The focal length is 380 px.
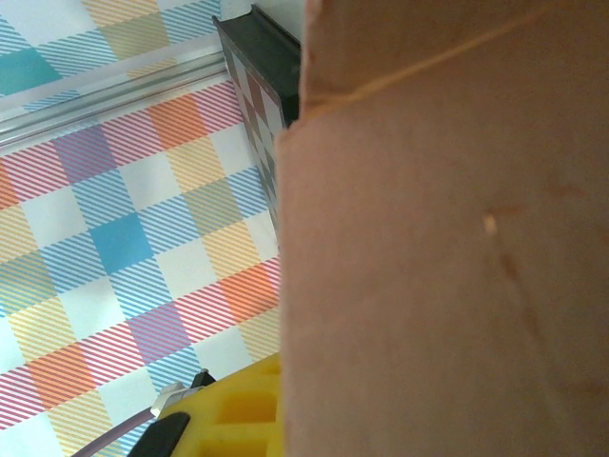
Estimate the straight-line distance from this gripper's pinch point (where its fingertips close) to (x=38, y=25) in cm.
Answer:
57.9

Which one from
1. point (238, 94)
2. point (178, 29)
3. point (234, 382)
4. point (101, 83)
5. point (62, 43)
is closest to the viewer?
point (234, 382)

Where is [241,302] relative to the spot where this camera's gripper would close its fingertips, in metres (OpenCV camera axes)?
(-0.111, 0.099, 0.601)

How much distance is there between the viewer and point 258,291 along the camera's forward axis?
70.0 centimetres

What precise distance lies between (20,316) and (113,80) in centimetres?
43.6

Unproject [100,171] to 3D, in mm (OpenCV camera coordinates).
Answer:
(-361, -105, 672)

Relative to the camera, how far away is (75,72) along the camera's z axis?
0.582 m

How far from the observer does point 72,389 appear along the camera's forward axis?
637 mm

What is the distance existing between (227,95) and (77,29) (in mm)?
274

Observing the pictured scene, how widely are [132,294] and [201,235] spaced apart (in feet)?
0.521

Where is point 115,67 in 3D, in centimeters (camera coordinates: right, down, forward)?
(-30.3, -26.7, 60.8)

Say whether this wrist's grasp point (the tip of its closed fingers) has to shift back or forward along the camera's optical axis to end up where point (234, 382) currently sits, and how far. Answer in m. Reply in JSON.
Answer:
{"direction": "back", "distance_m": 0.020}

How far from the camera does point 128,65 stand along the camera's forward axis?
61.6 centimetres

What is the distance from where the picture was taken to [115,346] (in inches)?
25.74

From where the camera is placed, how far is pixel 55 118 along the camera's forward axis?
2.113 feet

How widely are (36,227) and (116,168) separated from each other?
6.61 inches

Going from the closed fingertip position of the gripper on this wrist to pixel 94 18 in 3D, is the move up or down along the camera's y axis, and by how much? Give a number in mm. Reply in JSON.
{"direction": "up", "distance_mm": 316}

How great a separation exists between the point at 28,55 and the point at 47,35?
4.9 cm

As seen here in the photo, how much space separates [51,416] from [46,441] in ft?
0.131

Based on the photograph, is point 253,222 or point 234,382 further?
point 253,222

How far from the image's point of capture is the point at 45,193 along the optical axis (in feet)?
2.149

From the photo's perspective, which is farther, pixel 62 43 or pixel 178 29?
pixel 178 29

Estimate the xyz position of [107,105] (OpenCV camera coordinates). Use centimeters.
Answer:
(-34.2, -22.1, 65.8)

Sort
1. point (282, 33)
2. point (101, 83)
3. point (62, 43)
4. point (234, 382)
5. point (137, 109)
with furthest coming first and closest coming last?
point (137, 109) → point (101, 83) → point (62, 43) → point (282, 33) → point (234, 382)

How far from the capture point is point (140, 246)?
674mm

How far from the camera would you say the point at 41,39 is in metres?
0.491

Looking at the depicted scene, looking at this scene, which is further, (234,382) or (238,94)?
(238,94)
